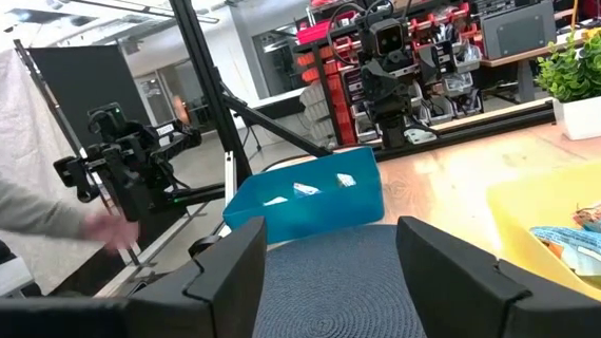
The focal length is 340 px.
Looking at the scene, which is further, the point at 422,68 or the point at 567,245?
the point at 422,68

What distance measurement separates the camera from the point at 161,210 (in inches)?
34.86

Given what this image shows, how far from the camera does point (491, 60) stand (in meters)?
2.068

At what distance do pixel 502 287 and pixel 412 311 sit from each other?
0.291 metres

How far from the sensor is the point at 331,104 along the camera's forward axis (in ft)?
8.956

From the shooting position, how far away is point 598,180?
1.155 feet

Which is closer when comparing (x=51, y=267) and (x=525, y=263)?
(x=525, y=263)

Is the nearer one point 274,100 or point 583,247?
point 583,247

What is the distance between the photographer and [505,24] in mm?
2030

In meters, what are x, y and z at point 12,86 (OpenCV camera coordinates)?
(-1.830, -0.525, 2.129)

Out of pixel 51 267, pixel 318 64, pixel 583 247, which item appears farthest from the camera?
pixel 318 64

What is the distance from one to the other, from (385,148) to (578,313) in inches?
28.50

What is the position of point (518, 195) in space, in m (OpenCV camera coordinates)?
(0.235, 0.029, 0.364)

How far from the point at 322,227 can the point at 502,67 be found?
265.0 cm

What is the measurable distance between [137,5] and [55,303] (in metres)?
5.324

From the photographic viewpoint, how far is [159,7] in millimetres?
4582

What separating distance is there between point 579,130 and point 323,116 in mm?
2371

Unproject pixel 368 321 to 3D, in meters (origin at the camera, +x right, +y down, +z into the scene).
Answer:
(0.065, 0.146, 0.324)

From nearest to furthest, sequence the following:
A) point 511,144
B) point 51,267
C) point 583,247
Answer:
point 583,247, point 511,144, point 51,267

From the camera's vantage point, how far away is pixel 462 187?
52.6 centimetres

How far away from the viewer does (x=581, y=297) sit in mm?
58

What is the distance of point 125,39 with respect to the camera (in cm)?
472.1

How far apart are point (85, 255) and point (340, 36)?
2.319m
